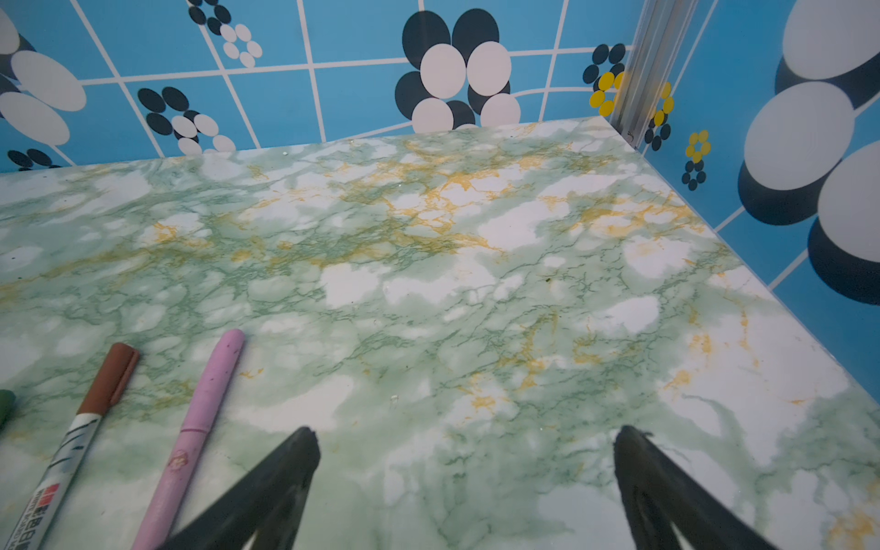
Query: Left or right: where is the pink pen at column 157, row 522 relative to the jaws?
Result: left
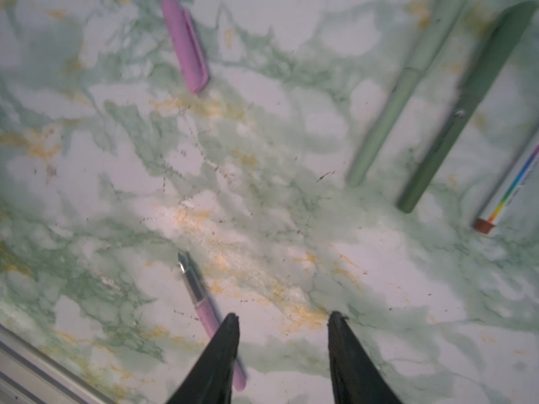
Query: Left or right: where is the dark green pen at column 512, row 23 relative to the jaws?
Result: right
